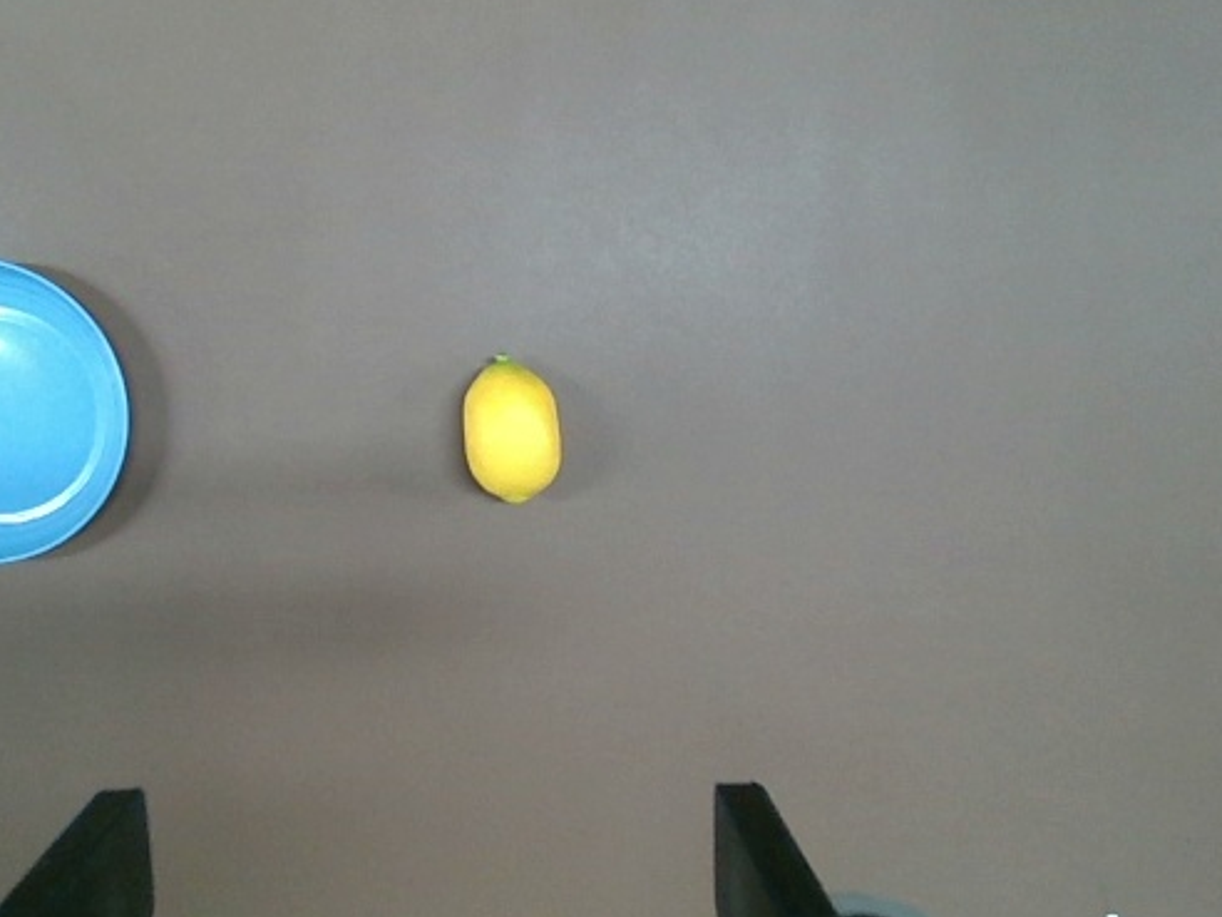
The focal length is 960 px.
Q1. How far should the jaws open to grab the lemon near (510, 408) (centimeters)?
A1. 5.6 cm

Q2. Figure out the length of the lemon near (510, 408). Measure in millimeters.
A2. 88 mm

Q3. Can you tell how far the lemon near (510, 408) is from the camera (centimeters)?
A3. 57.9 cm

